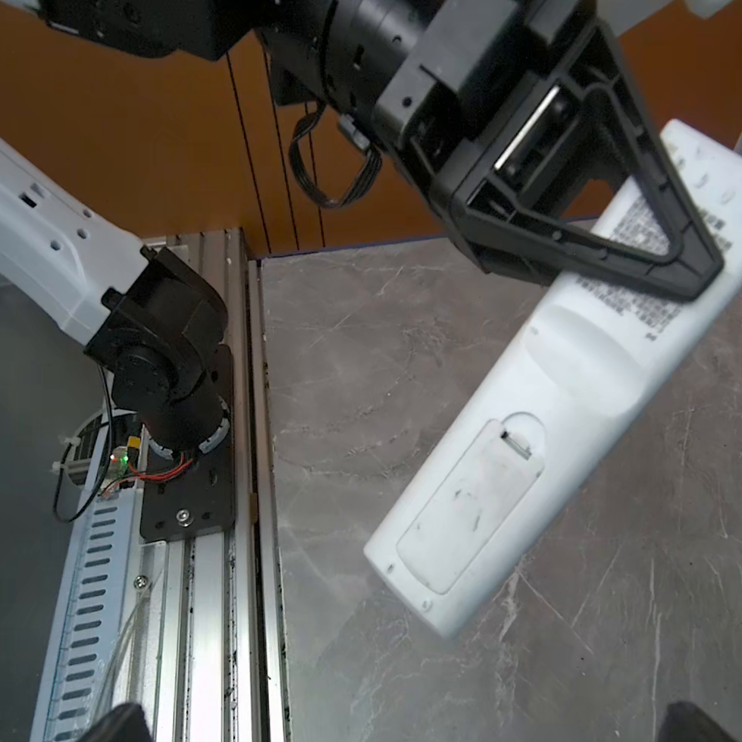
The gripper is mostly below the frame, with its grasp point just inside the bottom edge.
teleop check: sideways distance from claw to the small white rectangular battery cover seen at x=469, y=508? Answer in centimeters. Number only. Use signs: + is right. 2
